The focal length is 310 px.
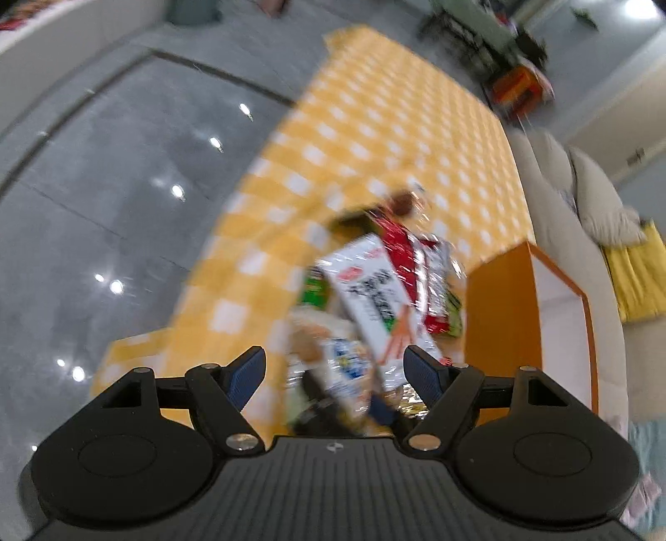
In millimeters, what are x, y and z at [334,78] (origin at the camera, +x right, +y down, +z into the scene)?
(7, -395, 528)

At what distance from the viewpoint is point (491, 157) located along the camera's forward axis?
71.5cm

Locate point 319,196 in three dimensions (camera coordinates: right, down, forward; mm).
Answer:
(-14, -102, 383)

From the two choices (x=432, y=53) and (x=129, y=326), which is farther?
(x=432, y=53)

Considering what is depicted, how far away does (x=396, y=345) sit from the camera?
0.311 metres

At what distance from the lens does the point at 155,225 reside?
659 mm

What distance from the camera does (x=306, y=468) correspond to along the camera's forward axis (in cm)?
5.2

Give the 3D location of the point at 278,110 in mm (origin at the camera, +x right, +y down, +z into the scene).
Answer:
(-191, -596, 994)

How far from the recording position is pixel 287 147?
39.4cm

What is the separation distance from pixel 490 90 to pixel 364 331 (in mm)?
3081

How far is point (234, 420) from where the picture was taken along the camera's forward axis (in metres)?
0.068

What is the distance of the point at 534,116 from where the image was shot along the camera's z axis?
2.051 m

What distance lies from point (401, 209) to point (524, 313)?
21.3cm

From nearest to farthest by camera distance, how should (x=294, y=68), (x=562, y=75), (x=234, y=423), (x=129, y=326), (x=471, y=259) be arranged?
(x=234, y=423)
(x=471, y=259)
(x=129, y=326)
(x=294, y=68)
(x=562, y=75)

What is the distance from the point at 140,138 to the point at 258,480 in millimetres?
963

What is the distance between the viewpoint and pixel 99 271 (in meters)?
0.557

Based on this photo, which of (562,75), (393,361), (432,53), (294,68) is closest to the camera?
(393,361)

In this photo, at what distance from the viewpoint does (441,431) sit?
2.48 inches

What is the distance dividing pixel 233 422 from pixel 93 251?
0.728m

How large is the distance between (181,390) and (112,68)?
50.89 inches

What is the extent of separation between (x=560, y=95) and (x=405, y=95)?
239.1 centimetres

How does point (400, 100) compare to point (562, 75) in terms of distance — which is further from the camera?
point (562, 75)

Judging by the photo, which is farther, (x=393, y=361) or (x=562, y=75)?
(x=562, y=75)
